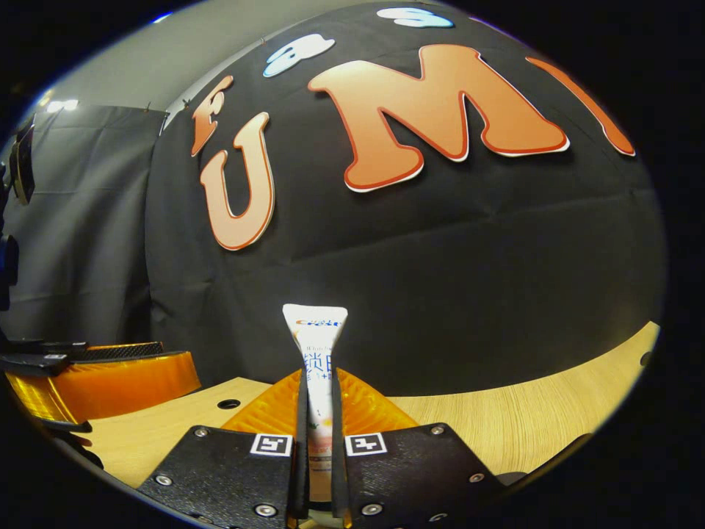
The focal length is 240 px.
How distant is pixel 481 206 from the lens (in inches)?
10.18

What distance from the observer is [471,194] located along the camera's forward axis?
0.26 metres

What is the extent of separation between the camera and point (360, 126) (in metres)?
0.30

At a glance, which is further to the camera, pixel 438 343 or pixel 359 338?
pixel 359 338

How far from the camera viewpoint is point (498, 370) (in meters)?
0.27

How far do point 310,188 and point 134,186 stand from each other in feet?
2.56

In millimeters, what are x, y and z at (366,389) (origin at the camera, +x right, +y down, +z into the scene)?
(10, 77, 112)

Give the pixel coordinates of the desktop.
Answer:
(526, 412)

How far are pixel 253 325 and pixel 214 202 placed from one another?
361 millimetres

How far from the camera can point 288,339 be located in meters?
0.43

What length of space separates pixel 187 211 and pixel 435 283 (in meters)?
0.70

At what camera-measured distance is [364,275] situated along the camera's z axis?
13.61 inches

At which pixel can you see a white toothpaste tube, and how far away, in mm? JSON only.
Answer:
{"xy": [314, 330], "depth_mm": 157}

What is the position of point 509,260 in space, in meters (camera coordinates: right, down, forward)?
(0.203, -0.008, 0.252)

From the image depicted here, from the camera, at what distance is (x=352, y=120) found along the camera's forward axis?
307 mm

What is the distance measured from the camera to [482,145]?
237 millimetres

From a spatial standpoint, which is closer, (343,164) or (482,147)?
(482,147)

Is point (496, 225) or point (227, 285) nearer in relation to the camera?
point (496, 225)

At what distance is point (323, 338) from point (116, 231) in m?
0.84
